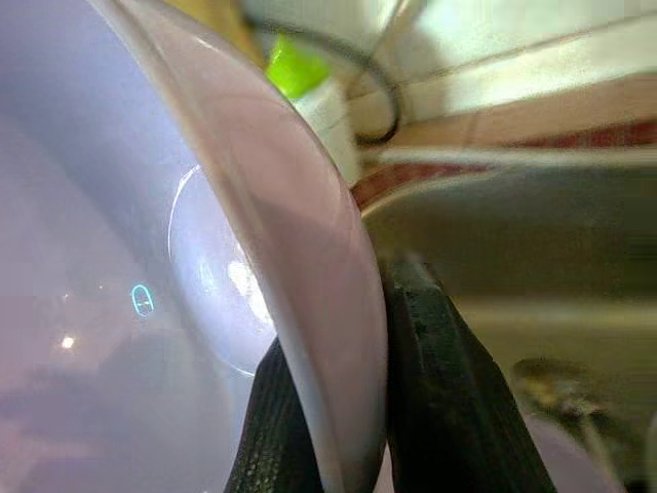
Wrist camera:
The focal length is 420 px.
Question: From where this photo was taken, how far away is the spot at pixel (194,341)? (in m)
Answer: The spot at pixel (194,341) sits 0.137 metres from the camera.

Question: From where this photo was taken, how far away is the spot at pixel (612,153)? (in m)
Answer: The spot at pixel (612,153) sits 0.238 metres from the camera.

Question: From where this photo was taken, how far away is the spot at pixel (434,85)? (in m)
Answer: The spot at pixel (434,85) sits 0.340 metres from the camera.

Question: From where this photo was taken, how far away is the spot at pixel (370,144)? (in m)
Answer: The spot at pixel (370,144) sits 0.338 metres from the camera.

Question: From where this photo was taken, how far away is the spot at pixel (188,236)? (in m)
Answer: The spot at pixel (188,236) sits 0.127 metres from the camera.

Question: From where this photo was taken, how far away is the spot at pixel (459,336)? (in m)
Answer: The spot at pixel (459,336) sits 0.063 metres from the camera.

